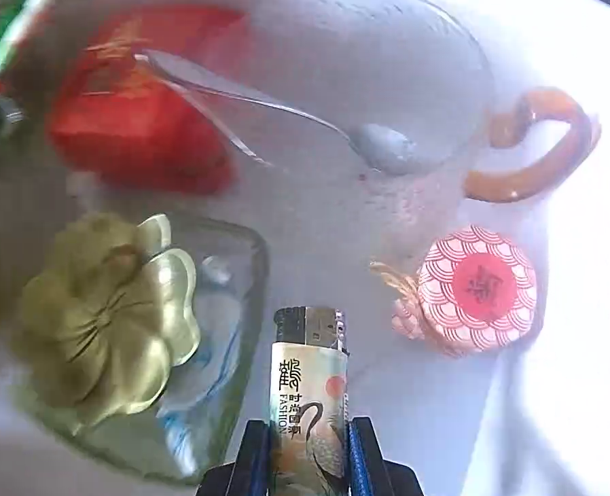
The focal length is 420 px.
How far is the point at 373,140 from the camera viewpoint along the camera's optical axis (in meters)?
0.180

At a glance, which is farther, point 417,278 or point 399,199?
point 399,199

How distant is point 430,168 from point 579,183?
2.62 inches

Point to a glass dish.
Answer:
(221, 363)

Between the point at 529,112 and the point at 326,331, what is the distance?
0.327ft

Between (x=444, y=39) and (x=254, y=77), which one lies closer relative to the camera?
(x=444, y=39)

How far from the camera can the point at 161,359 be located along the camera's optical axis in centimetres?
13.4

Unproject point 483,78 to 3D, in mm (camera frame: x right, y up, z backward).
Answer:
(64, 64, -134)

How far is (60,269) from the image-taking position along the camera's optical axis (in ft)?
0.501

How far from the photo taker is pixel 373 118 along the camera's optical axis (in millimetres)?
178

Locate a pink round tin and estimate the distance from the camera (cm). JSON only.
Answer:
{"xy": [479, 289], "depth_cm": 13.3}

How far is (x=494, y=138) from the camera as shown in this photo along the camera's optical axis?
137mm

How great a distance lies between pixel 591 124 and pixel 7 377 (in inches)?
11.20

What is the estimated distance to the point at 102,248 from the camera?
5.91 inches

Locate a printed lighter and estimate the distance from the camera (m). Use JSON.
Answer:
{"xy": [310, 418], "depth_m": 0.107}

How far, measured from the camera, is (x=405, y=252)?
171 mm

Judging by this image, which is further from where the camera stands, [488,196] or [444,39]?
[488,196]

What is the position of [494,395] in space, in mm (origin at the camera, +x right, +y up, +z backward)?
(80, -59, -154)

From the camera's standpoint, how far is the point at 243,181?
0.186 metres

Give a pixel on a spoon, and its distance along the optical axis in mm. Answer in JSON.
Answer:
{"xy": [289, 112], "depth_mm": 183}

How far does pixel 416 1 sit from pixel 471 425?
0.561 ft

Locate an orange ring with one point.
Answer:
[534,146]

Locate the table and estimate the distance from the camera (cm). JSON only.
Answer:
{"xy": [554, 418], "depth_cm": 9.9}
